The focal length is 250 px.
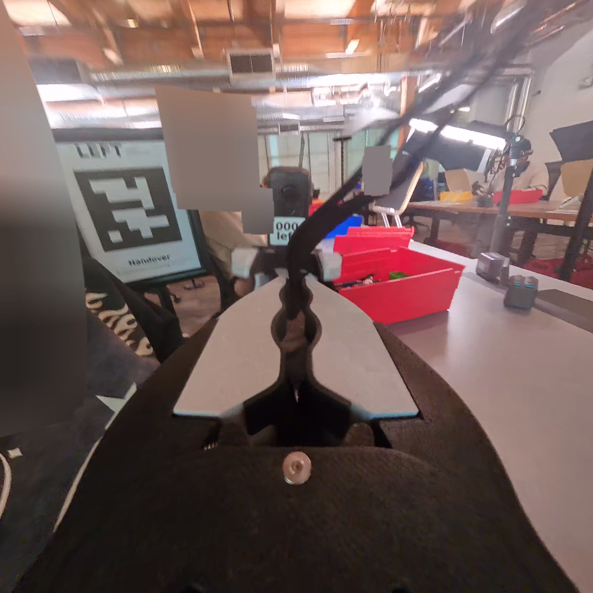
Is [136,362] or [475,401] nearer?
[136,362]

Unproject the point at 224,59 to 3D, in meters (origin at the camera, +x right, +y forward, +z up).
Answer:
(-1.057, 3.662, 3.489)

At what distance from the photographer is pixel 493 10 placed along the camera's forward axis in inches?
137.31

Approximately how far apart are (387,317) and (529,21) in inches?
15.81

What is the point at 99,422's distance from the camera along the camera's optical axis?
236 millimetres

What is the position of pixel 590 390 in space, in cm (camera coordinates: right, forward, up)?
(38.6, 32.7, -12.4)

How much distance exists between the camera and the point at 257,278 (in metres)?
0.192

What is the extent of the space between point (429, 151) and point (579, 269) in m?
2.063

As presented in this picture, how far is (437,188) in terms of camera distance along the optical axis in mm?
4712

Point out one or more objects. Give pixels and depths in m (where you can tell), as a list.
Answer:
- red bin (401, 295): 0.479 m
- cord (300, 243)

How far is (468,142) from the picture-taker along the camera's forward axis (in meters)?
0.726

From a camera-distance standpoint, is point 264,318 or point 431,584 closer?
point 431,584

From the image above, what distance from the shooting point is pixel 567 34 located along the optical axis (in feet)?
12.114

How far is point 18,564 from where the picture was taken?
0.158m

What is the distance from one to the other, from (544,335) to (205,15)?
5.481 m

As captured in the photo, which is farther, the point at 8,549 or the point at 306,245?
the point at 8,549

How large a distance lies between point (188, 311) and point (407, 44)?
5.405 meters

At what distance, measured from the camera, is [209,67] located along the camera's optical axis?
3.675 meters
